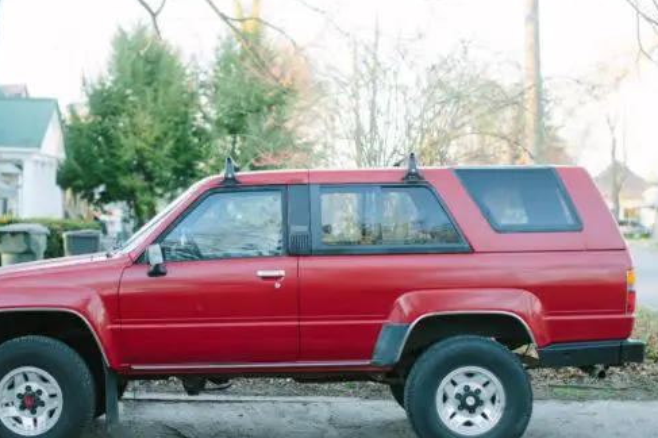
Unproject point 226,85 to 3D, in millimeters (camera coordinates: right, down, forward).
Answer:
(-3405, -4415, 33957)

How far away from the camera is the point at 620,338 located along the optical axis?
6638 millimetres

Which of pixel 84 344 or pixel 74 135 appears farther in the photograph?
pixel 74 135

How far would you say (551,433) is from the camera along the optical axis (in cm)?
745

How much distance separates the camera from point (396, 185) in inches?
268

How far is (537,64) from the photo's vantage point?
12624 millimetres

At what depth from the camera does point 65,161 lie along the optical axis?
36.1m

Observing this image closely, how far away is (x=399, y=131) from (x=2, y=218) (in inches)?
511

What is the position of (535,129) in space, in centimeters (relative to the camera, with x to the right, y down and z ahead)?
(256, -111, 1279)

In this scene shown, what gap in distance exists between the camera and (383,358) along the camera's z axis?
6485 mm

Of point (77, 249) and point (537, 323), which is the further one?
point (77, 249)

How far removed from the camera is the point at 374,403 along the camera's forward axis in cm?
842

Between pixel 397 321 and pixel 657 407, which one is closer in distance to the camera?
pixel 397 321

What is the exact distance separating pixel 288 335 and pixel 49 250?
16.5m

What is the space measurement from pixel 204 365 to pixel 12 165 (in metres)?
30.7

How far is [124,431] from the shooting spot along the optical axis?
738 cm

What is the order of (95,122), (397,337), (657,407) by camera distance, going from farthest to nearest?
1. (95,122)
2. (657,407)
3. (397,337)

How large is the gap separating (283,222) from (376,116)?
24.5 feet

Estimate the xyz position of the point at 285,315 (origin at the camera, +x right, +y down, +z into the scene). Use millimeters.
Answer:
(-274, 613, 6521)

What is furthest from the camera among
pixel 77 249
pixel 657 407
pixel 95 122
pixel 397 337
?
pixel 95 122

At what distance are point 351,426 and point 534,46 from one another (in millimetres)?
6626

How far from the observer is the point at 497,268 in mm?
6569

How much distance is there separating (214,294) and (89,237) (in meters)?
7.03
